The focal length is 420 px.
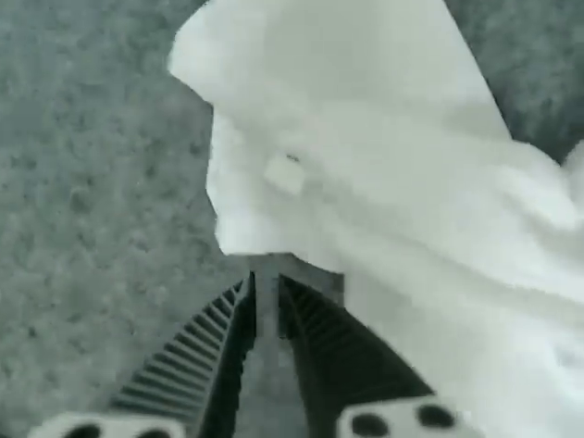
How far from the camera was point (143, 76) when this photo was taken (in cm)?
16.3

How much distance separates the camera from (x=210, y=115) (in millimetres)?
168

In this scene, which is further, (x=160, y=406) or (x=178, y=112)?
(x=178, y=112)

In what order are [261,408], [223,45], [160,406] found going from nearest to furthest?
[160,406], [223,45], [261,408]

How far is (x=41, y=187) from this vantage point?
177 millimetres

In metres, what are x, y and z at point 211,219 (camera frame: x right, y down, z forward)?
(-0.035, 0.000, 0.182)

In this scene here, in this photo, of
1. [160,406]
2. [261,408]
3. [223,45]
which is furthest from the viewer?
[261,408]

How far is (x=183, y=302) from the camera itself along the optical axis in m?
0.195

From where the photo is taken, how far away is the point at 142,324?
7.80 inches

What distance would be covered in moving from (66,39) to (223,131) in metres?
0.068

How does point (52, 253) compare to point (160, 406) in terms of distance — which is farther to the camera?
point (52, 253)

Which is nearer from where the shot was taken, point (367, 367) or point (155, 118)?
point (367, 367)

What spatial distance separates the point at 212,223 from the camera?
0.599 ft

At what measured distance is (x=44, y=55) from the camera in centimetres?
16.1

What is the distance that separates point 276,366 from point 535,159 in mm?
142

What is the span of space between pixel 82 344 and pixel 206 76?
0.456ft

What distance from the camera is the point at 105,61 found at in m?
0.162

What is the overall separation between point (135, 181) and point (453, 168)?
12.7 cm

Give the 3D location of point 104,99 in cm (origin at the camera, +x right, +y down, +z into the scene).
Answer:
(-7.4, -4.7, 16.6)

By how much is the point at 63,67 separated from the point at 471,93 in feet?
0.518

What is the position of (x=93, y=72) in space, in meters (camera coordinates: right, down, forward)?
(-0.077, -0.057, 0.163)

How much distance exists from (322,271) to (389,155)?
6.1 cm

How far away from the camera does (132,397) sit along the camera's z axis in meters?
0.083
